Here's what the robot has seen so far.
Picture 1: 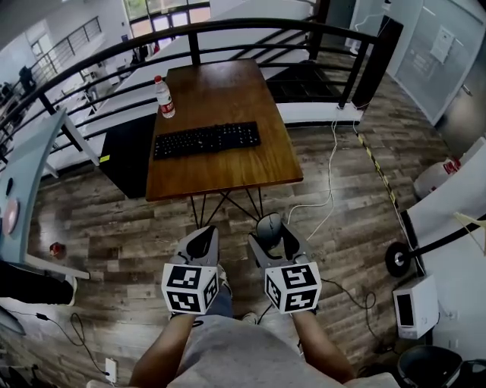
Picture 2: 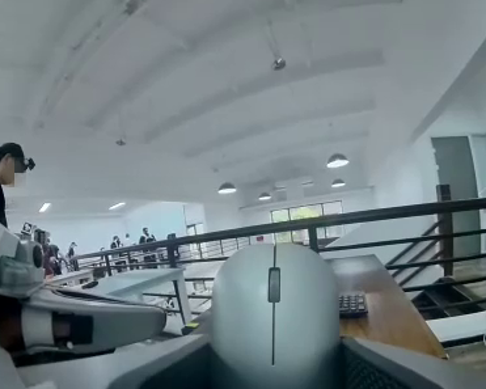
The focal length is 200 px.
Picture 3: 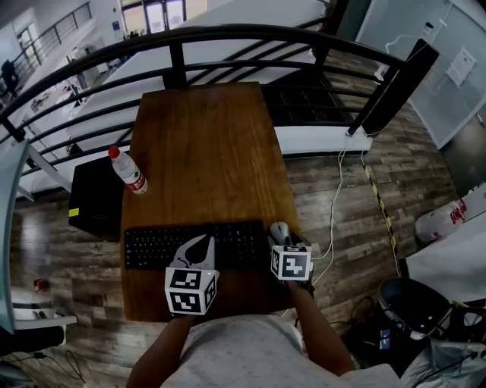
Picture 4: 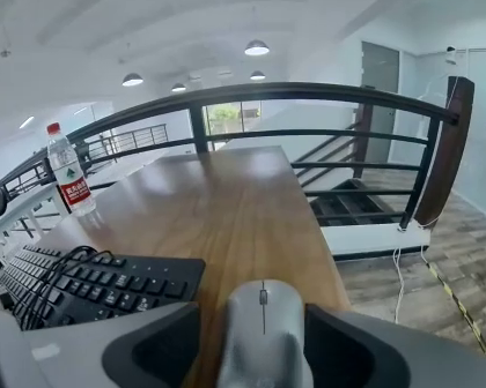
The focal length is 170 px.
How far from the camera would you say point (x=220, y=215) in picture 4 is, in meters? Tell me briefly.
Estimated at 0.28 m.
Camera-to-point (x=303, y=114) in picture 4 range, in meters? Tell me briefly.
Depth: 2.03 m.
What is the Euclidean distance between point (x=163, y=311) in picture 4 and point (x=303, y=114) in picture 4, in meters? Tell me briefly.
I get 2.35 m.
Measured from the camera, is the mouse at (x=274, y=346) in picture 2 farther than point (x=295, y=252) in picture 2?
no
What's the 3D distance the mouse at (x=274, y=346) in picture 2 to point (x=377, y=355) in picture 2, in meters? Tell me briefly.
Just about 0.04 m.
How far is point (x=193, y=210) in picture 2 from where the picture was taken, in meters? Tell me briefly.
Looks like 6.96 m.
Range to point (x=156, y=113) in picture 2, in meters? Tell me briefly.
That's 4.19 m.
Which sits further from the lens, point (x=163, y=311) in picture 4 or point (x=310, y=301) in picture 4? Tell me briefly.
That would be point (x=310, y=301) in picture 4.
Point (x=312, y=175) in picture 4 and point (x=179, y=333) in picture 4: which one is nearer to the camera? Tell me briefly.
Point (x=179, y=333) in picture 4 is in front.
